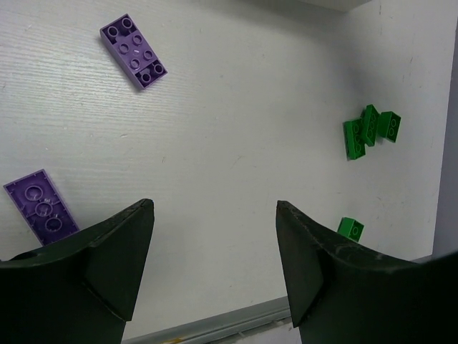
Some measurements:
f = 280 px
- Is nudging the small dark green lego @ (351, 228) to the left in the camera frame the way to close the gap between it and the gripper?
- Yes.
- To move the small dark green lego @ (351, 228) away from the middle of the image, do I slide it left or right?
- Right.
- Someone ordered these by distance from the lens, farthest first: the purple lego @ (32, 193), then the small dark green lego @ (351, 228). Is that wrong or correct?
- Wrong.
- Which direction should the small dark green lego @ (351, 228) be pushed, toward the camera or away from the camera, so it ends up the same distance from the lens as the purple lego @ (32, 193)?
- Toward the camera.
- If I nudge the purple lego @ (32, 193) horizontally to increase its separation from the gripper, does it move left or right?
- Left.
